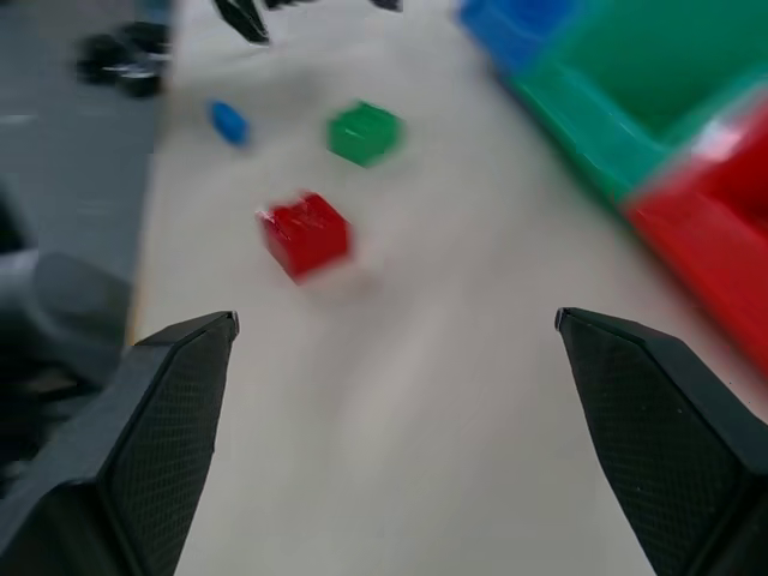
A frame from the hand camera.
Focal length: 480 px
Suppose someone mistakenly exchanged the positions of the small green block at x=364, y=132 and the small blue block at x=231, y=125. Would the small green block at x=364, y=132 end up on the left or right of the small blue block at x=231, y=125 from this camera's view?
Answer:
Left.
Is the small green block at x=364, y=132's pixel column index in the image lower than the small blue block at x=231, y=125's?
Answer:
No.
